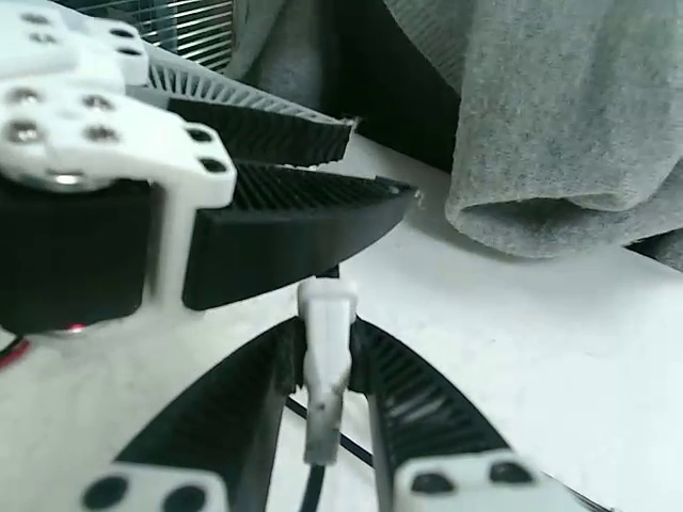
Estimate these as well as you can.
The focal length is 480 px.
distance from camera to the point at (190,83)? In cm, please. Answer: 13.5cm
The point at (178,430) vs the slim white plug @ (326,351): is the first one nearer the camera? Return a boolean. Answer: true
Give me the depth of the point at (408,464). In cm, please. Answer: 8.0cm
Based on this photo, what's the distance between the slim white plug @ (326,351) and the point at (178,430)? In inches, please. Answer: 1.6in
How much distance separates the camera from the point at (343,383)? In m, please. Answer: 0.118m
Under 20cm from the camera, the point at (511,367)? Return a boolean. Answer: false
